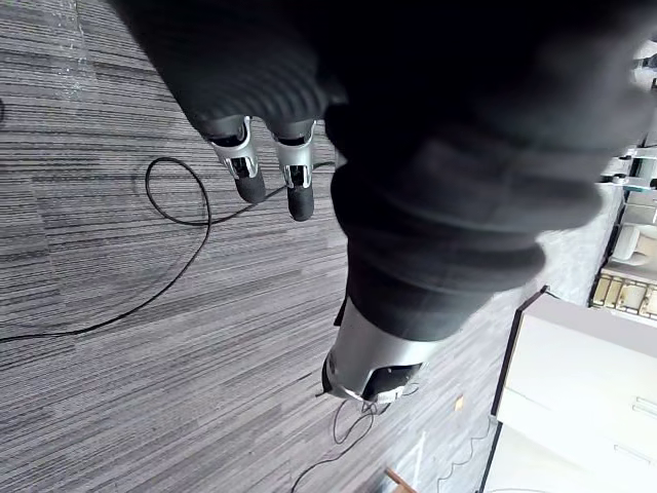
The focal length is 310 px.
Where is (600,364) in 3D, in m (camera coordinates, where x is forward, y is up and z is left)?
(2.310, -0.764, -1.905)

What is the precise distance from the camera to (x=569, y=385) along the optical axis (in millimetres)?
2493

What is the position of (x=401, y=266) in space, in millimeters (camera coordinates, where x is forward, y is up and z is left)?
(64, -2, -13)

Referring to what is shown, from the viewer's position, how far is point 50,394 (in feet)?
1.792

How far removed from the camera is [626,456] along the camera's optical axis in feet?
7.563

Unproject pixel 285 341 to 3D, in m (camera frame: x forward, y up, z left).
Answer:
(0.908, -0.239, 0.154)

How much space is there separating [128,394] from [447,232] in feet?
2.578

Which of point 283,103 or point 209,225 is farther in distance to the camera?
point 209,225

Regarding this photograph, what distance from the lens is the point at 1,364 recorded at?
1.607ft

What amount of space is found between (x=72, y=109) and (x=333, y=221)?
1.947 ft

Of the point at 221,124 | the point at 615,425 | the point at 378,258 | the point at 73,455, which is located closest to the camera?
the point at 378,258

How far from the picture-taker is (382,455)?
61.79 inches

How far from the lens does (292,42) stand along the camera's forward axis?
6.6 cm

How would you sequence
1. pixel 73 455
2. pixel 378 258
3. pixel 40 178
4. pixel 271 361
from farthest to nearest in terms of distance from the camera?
pixel 271 361 → pixel 73 455 → pixel 40 178 → pixel 378 258

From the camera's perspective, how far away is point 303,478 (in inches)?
45.33

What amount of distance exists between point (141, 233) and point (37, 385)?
0.997 feet

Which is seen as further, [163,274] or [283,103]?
[163,274]

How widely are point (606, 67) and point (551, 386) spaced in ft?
10.638

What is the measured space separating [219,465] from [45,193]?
77.6 cm

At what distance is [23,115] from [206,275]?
15.01 inches

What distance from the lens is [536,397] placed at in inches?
106.29

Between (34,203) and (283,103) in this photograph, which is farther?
(34,203)

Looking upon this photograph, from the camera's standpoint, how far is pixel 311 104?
0.283ft
